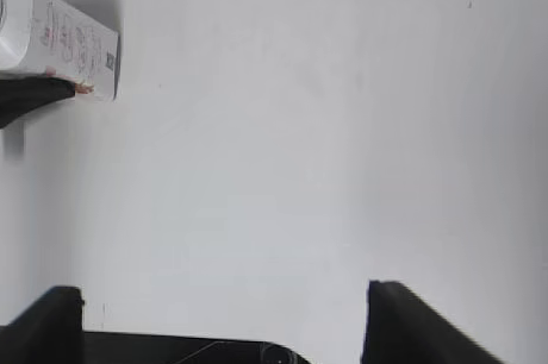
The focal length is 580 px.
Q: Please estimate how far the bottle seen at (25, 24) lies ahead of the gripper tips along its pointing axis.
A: 25.4 cm
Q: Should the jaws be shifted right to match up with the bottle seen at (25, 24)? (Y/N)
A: N
